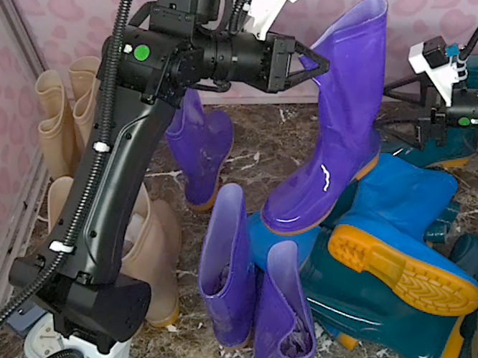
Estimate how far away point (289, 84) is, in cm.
63.8
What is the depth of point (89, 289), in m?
0.478
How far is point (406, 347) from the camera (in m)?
0.820
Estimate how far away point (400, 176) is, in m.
1.016
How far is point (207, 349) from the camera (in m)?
0.879
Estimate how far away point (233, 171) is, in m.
1.113
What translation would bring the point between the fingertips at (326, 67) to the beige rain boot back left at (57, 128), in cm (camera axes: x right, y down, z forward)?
-40.7, 7.0, 16.3
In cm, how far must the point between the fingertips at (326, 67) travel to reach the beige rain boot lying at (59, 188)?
41.5
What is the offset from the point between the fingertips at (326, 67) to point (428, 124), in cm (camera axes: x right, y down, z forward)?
14.4, 6.9, 5.9
